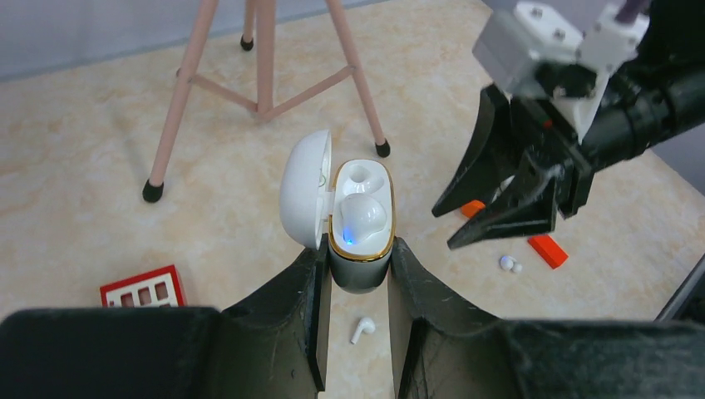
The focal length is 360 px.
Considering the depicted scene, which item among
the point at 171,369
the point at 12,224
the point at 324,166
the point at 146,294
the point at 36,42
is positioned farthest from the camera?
the point at 36,42

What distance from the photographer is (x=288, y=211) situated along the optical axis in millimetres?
115

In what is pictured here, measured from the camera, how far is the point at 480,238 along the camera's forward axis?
0.923 feet

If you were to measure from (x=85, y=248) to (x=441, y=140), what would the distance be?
18.85 inches

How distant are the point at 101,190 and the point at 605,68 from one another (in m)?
0.473

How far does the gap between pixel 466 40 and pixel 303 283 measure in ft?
2.472

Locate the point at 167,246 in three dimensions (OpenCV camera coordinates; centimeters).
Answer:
(-20.8, 5.1, 38.8)

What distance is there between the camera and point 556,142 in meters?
0.210

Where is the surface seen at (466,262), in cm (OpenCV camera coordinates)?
(13.9, 8.1, 46.1)

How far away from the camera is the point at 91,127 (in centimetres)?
44.0

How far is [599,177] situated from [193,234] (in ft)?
2.070

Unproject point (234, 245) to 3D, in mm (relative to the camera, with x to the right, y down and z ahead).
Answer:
(-140, 52, 406)

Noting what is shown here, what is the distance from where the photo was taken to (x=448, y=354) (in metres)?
0.048

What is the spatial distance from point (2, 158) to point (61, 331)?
20.55 inches

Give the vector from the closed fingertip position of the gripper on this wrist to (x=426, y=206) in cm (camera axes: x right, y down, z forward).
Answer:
(9.2, -1.0, 34.2)

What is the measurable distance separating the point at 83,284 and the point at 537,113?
1.400 ft

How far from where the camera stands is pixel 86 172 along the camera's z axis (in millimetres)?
410

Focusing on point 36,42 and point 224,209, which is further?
point 36,42

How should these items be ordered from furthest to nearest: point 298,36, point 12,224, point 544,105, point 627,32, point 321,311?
point 298,36, point 12,224, point 544,105, point 627,32, point 321,311

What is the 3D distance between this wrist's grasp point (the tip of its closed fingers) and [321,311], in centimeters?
5.1

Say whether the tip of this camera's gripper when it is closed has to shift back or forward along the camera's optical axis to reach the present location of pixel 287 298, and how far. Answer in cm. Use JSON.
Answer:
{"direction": "back", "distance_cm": 6.6}

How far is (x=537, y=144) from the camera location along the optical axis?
219 millimetres

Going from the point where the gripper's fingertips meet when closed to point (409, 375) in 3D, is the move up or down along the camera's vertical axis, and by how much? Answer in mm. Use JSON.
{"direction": "down", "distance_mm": 17}

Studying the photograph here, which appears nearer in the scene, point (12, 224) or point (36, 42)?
point (12, 224)

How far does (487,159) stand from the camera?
270 millimetres

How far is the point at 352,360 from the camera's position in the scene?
372mm

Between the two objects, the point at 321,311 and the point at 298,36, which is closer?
the point at 321,311
